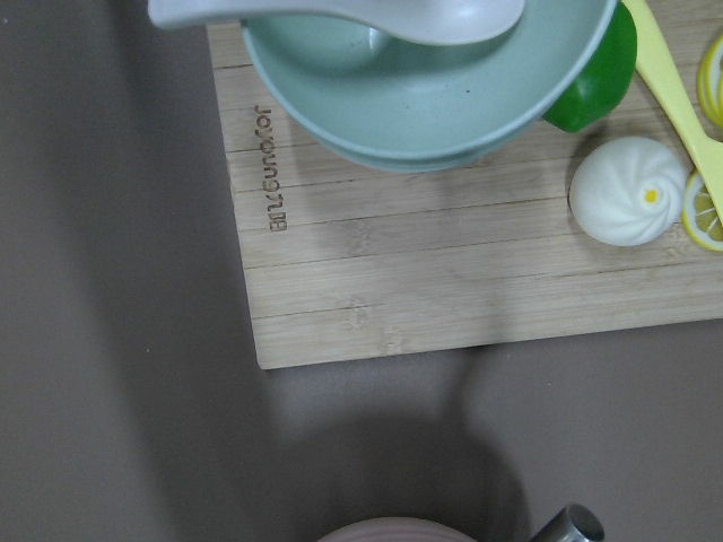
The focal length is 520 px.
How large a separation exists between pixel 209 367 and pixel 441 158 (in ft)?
0.72

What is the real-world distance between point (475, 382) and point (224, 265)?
0.579 ft

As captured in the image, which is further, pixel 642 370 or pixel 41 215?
pixel 642 370

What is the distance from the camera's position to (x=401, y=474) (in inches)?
13.85

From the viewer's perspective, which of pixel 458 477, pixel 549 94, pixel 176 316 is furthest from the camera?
pixel 458 477

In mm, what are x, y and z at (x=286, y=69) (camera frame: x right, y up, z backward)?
(-31, 80, -209)

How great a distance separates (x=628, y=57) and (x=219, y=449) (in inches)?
12.84

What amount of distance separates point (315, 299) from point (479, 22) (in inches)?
6.79

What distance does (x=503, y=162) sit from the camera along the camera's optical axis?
0.987 ft

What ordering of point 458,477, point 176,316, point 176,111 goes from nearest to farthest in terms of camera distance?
point 176,111, point 176,316, point 458,477

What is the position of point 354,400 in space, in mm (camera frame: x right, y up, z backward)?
(-6, -85, -341)

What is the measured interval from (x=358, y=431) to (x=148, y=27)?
276mm

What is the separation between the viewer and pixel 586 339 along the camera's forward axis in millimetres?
337

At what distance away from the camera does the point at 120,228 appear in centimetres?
31.5

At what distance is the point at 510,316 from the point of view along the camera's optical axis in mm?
319

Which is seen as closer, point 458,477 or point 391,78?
point 391,78

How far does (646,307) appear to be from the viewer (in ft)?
1.05

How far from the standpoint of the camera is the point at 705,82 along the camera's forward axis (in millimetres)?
290

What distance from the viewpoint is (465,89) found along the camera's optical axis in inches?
9.01

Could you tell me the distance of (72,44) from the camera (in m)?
0.29

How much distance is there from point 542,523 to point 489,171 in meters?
0.25

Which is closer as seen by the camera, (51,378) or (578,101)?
(578,101)

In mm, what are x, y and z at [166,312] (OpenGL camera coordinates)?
(-122, -27, -325)
